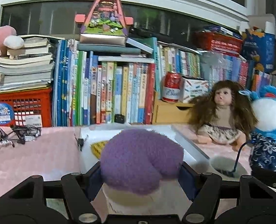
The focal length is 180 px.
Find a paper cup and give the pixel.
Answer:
(129, 203)

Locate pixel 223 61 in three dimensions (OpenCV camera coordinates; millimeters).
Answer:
(382, -228, 731)

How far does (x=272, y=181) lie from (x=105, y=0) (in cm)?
72.9

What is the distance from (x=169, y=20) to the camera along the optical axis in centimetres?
85.7

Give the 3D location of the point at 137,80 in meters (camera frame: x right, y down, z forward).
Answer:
(-0.001, -0.117, 0.664)

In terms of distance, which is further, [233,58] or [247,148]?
[233,58]

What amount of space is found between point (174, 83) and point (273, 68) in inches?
24.82

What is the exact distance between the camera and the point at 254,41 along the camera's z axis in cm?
71.7

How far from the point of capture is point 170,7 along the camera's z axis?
0.749 m

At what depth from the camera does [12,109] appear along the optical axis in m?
0.497

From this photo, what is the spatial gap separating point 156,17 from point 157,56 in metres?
0.318

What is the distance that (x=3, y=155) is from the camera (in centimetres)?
37.1

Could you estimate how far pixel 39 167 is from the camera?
357 millimetres

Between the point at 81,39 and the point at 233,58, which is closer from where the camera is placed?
the point at 81,39

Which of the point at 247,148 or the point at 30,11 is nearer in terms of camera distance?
the point at 247,148

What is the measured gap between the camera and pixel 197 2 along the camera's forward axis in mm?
759

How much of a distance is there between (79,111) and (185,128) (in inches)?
15.52

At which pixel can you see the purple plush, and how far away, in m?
(141, 156), 0.130 m

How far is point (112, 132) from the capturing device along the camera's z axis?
543 millimetres
